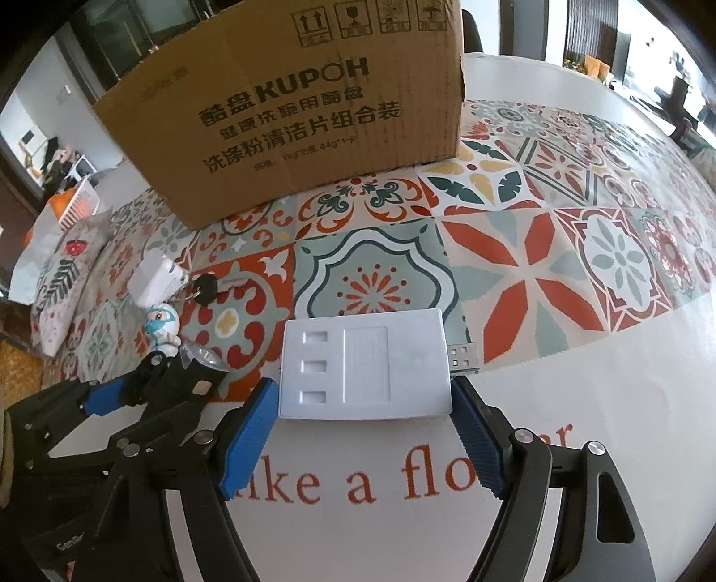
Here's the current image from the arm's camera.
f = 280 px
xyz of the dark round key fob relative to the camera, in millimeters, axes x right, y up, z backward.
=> [-107, 17, -169]
